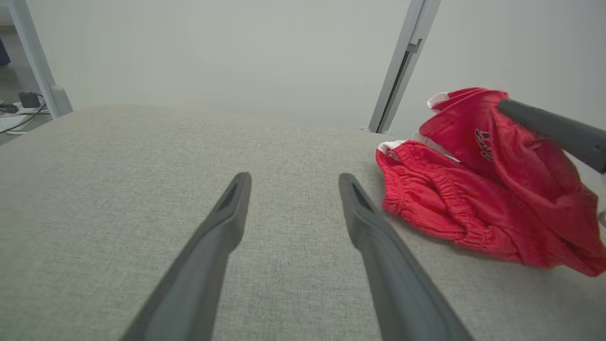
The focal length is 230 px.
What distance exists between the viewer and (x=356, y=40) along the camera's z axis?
1.916ft

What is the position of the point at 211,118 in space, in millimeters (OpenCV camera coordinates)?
(-150, -72, 381)

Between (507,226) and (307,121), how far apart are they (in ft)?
1.877

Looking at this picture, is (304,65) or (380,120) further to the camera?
(380,120)

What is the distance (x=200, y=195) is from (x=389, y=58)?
23.14 inches

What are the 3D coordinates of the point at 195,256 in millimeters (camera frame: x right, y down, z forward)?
(-30, 27, 64)

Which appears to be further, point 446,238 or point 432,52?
point 432,52

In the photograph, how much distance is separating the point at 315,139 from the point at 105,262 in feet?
0.882

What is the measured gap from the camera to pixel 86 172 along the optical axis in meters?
0.229

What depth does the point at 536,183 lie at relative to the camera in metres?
0.183

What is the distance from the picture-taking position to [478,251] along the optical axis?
20.1cm

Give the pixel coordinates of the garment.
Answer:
(440, 203)

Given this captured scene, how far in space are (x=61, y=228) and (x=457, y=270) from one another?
0.323 metres

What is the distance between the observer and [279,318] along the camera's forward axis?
0.479ft

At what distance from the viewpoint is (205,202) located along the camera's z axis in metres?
0.213

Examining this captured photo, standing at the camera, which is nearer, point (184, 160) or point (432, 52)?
point (184, 160)

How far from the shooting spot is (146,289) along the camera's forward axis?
0.149 metres

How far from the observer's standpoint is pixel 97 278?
149mm
